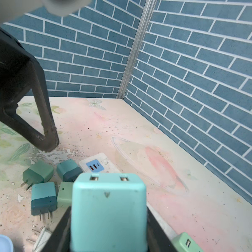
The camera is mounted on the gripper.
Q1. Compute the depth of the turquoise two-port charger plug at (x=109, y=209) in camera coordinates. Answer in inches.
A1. About 2.7 inches.

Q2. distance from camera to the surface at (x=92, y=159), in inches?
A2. About 13.5 inches.

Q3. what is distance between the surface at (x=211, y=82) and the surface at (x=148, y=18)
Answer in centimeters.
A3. About 43.2 centimeters.

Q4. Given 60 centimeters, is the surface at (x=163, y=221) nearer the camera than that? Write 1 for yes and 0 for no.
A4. 1

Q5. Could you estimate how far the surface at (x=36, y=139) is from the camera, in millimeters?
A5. About 123 millimeters.

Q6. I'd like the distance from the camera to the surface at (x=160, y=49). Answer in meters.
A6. About 0.719 meters.

